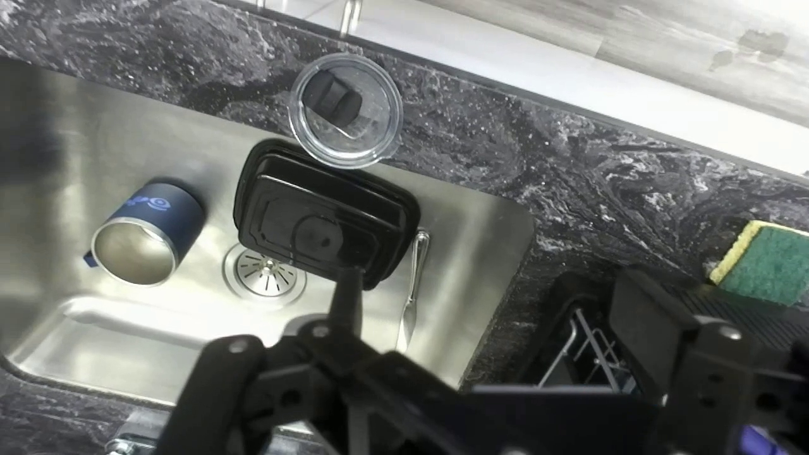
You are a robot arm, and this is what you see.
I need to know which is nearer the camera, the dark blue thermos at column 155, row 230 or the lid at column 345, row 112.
The lid

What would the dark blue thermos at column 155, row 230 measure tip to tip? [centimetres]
12.8 cm

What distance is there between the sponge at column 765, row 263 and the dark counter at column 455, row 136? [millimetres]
338 mm

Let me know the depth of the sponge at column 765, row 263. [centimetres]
45.3 cm

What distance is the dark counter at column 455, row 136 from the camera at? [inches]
14.9 in

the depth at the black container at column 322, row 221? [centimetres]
55.4 cm

